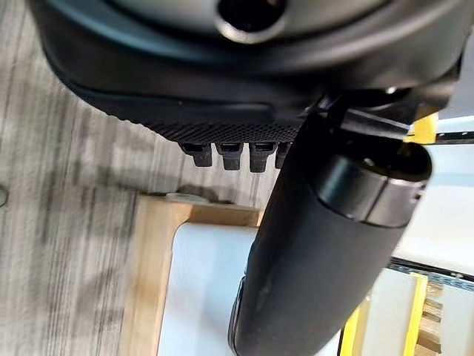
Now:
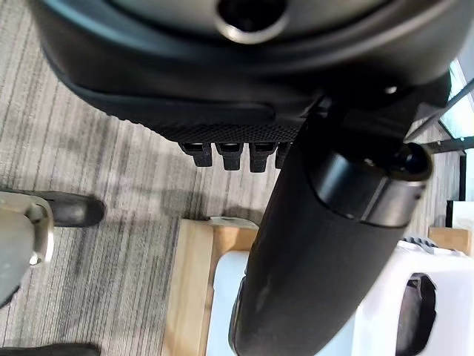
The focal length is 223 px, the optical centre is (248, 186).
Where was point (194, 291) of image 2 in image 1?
[154, 253]
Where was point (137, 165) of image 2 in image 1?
[97, 146]
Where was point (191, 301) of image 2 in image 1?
[151, 262]
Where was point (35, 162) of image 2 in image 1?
out of view
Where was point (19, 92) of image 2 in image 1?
out of view
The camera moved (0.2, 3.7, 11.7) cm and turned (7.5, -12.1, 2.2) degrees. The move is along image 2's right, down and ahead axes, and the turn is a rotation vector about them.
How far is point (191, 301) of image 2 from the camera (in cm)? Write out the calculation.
Match in image 1: (151, 262)
Lens distortion: small
Without the rotation = (151, 262) rotated by (-7.5, 12.1, -2.2) degrees = (203, 293)
Disparity in x = 203 - 191 = 12 px
Pixels from centre = 203 - 248 = -45 px
Depth = (focal length * move right - pixels from centre * move ahead) / disparity = (223 * 0.2 - (-45) * 11.7) / 12 = (44.6 - (-526.5)) / 12 = 571.1 / 12 = 47.6 cm
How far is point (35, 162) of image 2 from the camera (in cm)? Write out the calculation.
Match in image 1: out of view, so can't triangulate
Estimated depth ~ 42.0 cm
